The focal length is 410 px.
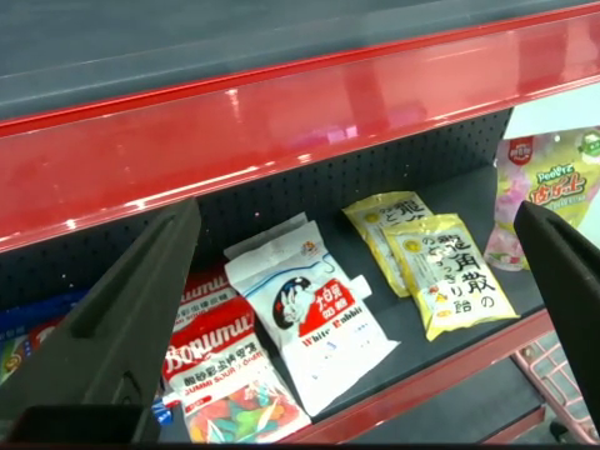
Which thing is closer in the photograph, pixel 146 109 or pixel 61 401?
pixel 61 401

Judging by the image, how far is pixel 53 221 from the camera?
15.1cm

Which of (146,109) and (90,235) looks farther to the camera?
(90,235)

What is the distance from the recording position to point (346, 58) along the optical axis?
0.16 m

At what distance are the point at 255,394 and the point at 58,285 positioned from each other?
0.31 metres

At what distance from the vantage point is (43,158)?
0.473ft

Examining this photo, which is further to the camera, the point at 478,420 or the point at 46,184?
the point at 478,420

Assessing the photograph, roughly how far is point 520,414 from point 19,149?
3.222 ft

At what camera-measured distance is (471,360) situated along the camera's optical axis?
528 millimetres

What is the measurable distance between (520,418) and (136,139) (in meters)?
0.96

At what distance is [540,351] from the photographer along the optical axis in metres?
0.92

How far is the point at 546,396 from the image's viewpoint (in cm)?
83.7

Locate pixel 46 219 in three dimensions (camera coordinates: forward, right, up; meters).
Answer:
(0.150, -0.089, 0.002)

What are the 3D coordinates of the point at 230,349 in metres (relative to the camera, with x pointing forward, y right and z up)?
(0.485, -0.081, -0.147)

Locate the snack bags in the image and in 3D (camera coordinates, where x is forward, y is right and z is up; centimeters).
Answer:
(304,326), at (50.5, 0.6, -12.7)

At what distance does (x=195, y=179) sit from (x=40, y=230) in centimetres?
5.6

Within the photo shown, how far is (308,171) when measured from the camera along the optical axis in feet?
2.02

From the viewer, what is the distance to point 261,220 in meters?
0.63
